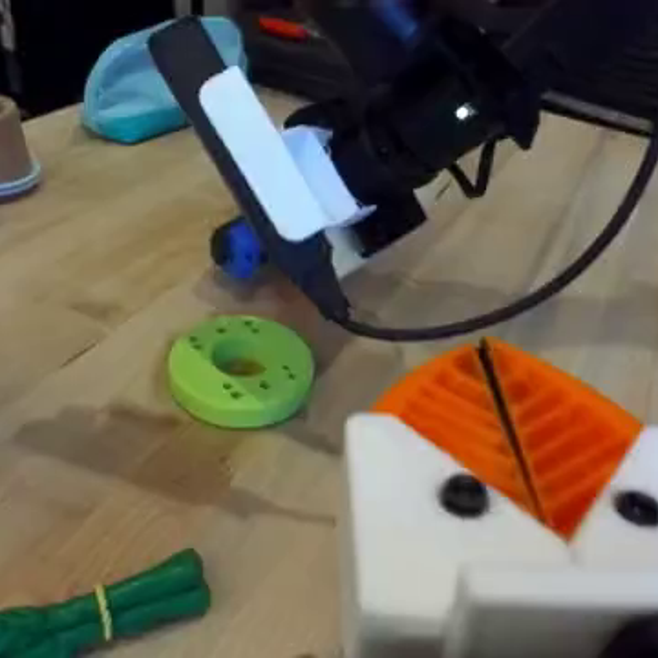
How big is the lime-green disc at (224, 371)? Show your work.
Real size: about 8.6 cm
Edge pixels: (169, 371), (313, 371)
Apparent size = 313 - 169 = 144 px
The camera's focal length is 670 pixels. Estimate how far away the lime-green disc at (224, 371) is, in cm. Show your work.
Distance from the camera = focal length * real size / apparent size = 670 * 8.6 / 144 = 40.0 cm
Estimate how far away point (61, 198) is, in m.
0.58
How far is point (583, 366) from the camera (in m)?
0.47
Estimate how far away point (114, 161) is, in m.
0.65
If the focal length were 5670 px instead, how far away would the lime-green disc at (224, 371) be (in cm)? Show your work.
Distance from the camera = focal length * real size / apparent size = 5670 * 8.6 / 144 = 338.6 cm
